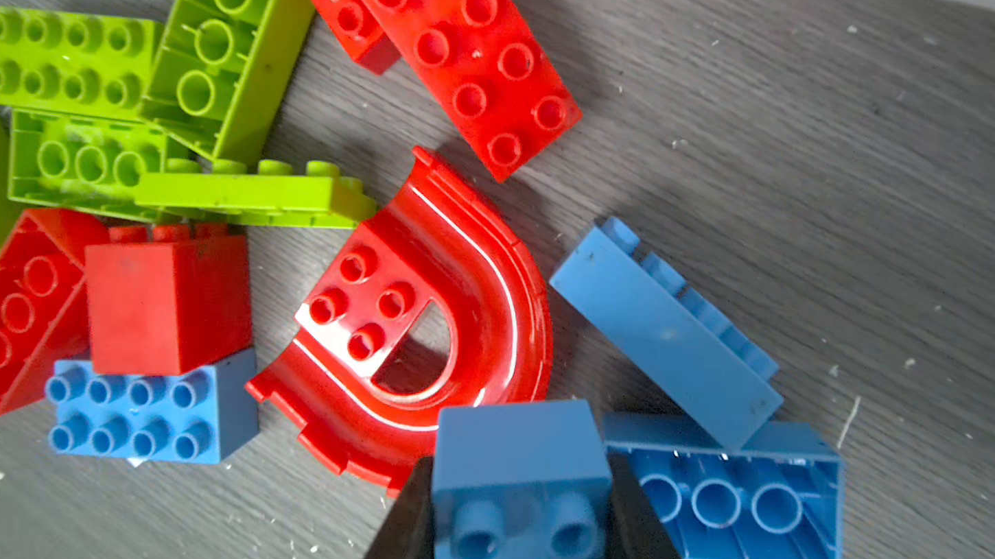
Going by the picture, should the long blue plate located at (665, 330) be shifted right or left to make it less off-centre?
left
In a mirrored copy of the camera image, which side of the small blue brick located at (518, 442) would the upturned blue brick located at (726, 501) appear on: left or right?
left
Suppose a toss meant for the red D-shaped arch located at (504, 284) hit the upturned blue brick located at (726, 501) instead. Did it go wide to the left or right of the target, as seen by the camera?
right
